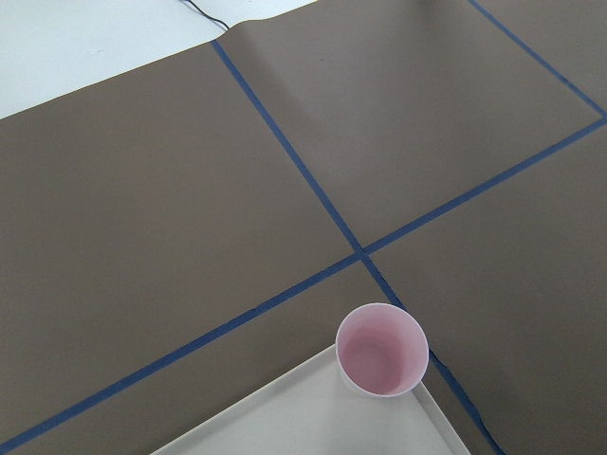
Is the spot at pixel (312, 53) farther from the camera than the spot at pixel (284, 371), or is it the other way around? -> The more distant is the spot at pixel (312, 53).
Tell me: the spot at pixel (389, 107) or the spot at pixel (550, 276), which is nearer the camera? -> The nearer one is the spot at pixel (550, 276).
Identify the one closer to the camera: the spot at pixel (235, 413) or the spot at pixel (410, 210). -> Going with the spot at pixel (235, 413).
